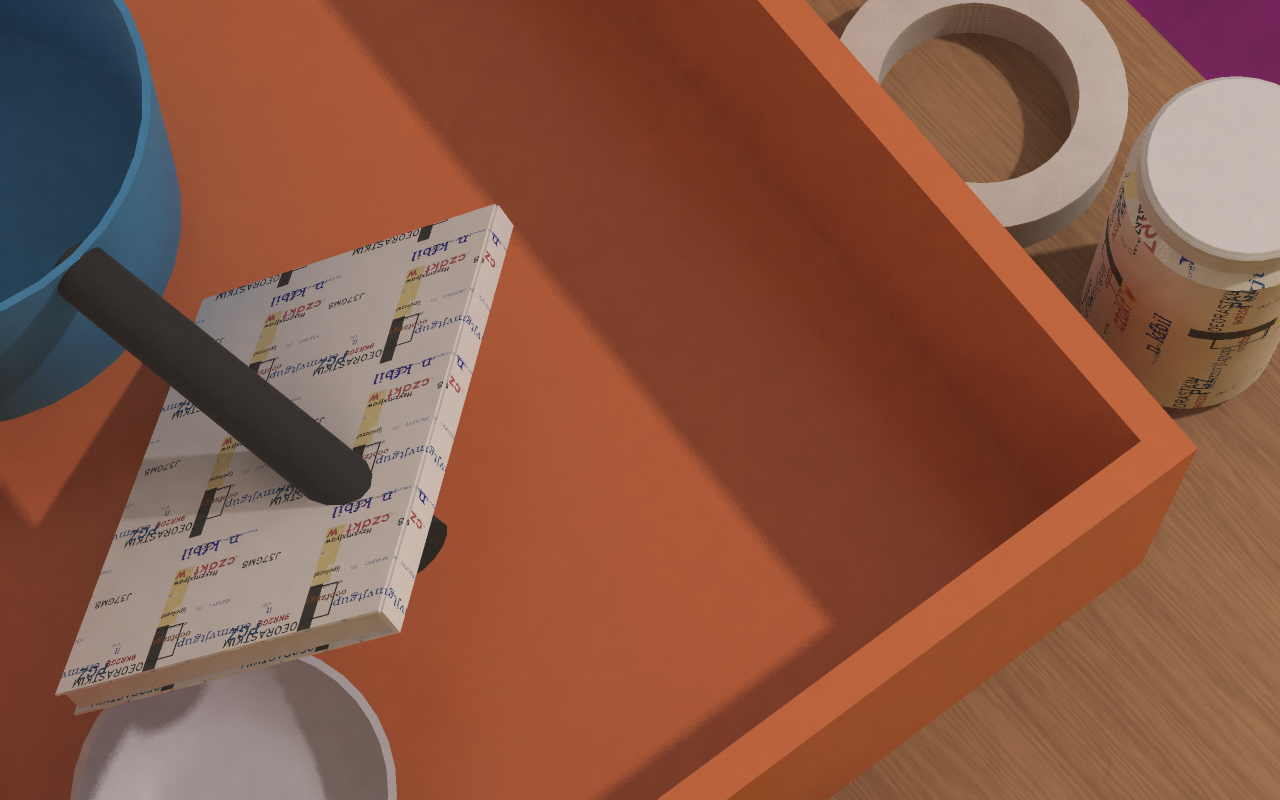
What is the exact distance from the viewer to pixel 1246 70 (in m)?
2.188

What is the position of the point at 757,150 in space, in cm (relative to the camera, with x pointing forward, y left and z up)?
(115.3, -4.4, 9.4)

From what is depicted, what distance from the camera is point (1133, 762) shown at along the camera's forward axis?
3.542 ft

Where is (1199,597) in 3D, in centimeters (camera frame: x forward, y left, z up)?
(110.2, -20.2, -7.1)

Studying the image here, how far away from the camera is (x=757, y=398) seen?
3.695 ft

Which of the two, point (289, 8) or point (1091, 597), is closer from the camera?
point (1091, 597)

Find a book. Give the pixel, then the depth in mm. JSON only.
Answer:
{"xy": [248, 534], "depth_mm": 1002}

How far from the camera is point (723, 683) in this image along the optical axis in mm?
1087

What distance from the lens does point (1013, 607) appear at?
39.70 inches

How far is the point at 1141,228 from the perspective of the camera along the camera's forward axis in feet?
3.368

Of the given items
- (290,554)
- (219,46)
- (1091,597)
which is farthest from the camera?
(219,46)

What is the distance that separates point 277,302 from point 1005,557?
0.939ft

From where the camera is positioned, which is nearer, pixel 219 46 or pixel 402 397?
pixel 402 397

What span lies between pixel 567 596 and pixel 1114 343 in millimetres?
218

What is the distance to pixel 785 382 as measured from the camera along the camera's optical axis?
1.129 meters

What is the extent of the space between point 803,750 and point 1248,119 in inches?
10.25

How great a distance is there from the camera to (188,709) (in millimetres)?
1072

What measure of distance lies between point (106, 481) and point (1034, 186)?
35.9 centimetres
